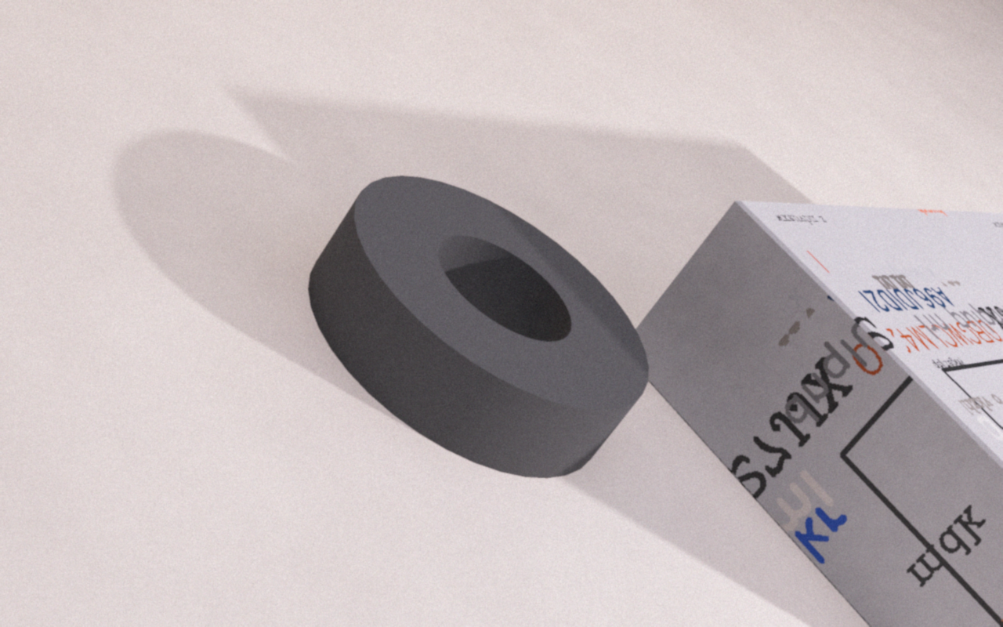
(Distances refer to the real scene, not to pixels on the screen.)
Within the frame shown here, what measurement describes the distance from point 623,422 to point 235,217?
0.095 meters

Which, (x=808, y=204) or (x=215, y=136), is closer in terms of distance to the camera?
(x=215, y=136)

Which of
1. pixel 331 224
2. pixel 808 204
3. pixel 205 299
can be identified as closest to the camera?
pixel 205 299

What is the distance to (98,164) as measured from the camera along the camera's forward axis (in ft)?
1.037

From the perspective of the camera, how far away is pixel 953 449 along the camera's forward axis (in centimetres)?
33.2

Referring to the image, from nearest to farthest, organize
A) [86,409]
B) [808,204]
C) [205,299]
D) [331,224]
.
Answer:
[86,409] → [205,299] → [331,224] → [808,204]

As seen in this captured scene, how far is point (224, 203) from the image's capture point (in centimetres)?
33.2

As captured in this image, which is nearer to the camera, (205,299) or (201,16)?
(205,299)

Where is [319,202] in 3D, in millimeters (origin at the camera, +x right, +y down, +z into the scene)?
(-40, -24, 355)

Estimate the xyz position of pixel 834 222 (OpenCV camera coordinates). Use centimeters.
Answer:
(8.0, -2.2, 38.7)

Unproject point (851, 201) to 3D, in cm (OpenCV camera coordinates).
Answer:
(12.6, -4.1, 58.4)

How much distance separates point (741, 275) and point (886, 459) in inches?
2.05

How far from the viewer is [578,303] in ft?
1.123

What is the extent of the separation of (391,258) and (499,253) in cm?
3.8

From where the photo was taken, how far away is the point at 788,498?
1.166 ft

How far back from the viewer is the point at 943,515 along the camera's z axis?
13.14 inches

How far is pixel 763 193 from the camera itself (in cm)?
53.4

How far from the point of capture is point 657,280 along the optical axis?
428 millimetres

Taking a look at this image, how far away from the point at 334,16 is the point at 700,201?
0.417 feet

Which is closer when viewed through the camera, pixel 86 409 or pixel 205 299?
pixel 86 409

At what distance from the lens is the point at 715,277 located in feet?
1.197
